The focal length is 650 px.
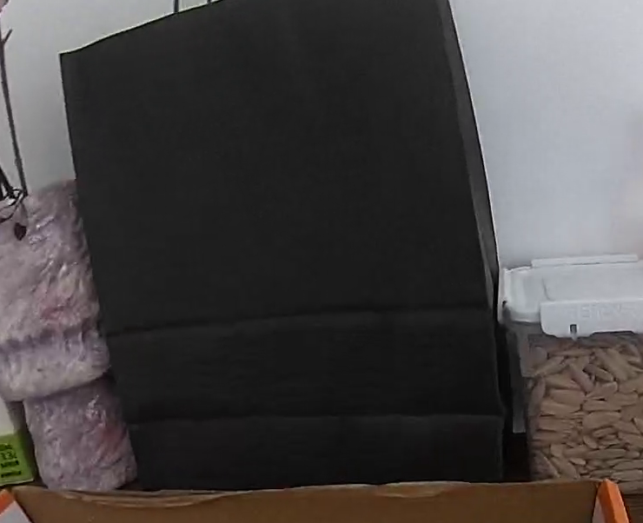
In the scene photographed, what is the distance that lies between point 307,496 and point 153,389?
174 mm

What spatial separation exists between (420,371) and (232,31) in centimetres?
22.5

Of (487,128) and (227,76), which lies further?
(487,128)

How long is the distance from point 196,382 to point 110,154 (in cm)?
16.0

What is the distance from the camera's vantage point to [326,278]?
14.42 inches

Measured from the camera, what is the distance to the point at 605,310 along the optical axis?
0.316 metres

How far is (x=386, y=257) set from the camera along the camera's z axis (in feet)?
1.151

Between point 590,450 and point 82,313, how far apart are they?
350mm

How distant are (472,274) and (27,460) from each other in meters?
0.416

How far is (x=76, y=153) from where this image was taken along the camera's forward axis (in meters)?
0.405

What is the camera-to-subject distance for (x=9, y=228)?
1.365ft

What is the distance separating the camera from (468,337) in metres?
0.342

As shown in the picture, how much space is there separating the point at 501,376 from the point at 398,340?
0.202 feet

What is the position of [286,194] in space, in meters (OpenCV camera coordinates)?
(-0.020, -0.039, 0.366)

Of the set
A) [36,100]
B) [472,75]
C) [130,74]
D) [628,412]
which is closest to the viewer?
[628,412]

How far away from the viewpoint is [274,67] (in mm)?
356

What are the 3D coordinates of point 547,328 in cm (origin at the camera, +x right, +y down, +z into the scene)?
(11.8, 3.1, 32.3)

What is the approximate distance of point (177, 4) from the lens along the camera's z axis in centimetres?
46.4

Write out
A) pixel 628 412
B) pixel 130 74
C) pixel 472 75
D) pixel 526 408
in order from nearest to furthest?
1. pixel 628 412
2. pixel 526 408
3. pixel 130 74
4. pixel 472 75

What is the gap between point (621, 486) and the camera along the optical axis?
0.339m

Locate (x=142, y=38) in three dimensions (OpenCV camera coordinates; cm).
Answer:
(-10.9, -14.6, 38.4)

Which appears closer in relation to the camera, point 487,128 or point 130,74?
point 130,74
